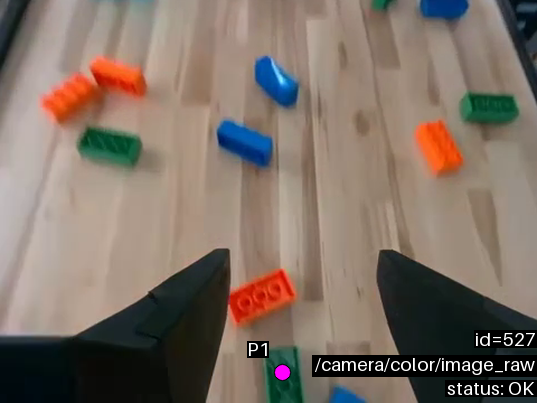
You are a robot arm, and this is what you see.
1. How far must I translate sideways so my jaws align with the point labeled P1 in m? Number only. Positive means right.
-0.006
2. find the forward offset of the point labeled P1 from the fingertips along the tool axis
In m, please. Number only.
0.156
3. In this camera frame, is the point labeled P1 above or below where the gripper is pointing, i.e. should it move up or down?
down
